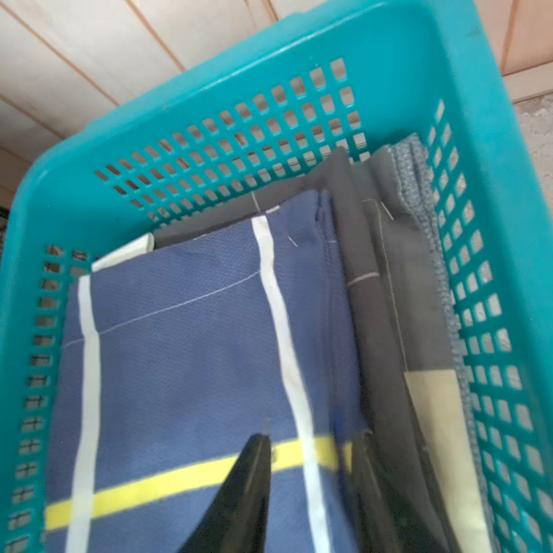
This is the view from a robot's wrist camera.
Find the depth of the grey cloth @ <385, 252>. Give it in mm. Format: JSON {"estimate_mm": 142}
Gripper aimed at the grey cloth @ <385, 252>, within 25 mm? Format: JSON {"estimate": false}
How far apart sideways are the gripper tips and the basket @ <357, 73>, and in what direction (mm)? Format: JSON Count right as positive. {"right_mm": 15}
Estimate how much forward motion is left before the fingertips draw level with the basket @ <357, 73>. Give it in mm. Format: JSON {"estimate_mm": 96}
Going by the picture from the wrist, should the gripper shift up or shift down to point at the basket @ <357, 73>? Format: JSON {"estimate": "up"}
